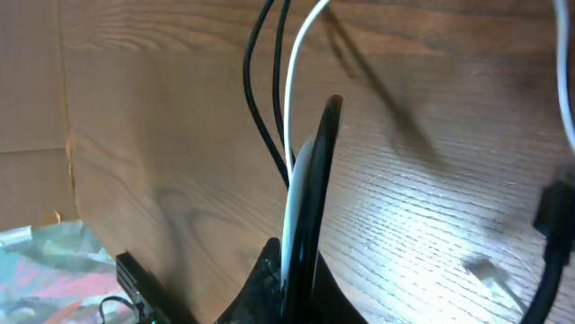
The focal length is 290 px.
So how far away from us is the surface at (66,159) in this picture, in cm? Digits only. 77.9
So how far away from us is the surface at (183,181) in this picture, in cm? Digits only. 38.5
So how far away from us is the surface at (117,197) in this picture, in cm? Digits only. 57.2
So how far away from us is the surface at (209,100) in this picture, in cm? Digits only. 32.2
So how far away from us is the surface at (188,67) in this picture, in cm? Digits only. 34.2
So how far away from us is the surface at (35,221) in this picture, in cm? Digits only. 77.1
